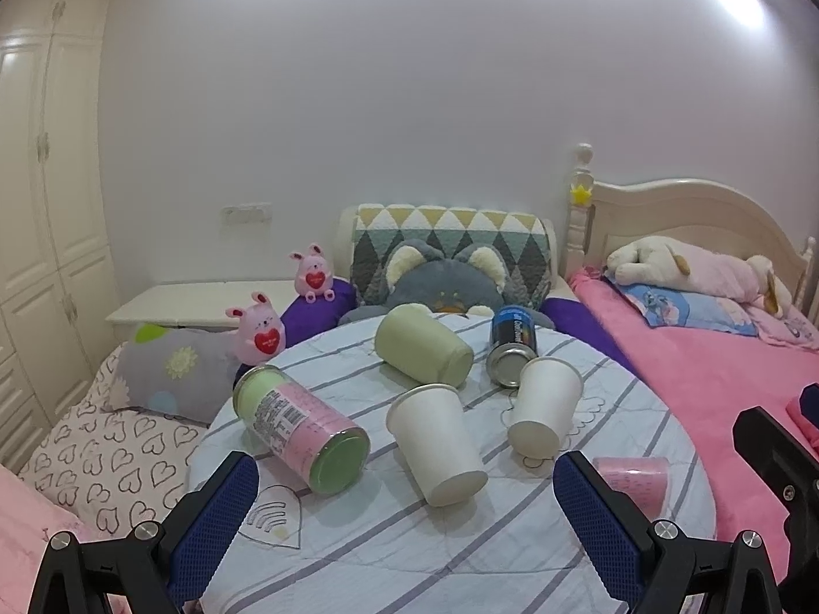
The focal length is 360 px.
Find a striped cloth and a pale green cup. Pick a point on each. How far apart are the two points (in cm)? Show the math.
Striped cloth: pixel (412, 579), depth ≈ 21.8 cm
Pale green cup: pixel (423, 344), depth ≈ 40.3 cm
Difference in the image plane ≈ 17.1 cm
Depth difference = 40.3 − 21.8 = 18.5 cm
Total distance = √(difference in the image plane² + depth difference²) = √(17.1² + 18.5²) = 25.2 cm
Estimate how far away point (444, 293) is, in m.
1.006
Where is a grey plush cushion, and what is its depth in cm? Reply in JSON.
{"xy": [446, 286], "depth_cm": 100.5}
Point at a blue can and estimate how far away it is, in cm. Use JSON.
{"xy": [513, 344], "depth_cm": 39.7}
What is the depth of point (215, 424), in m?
0.353
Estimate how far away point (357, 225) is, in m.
1.144
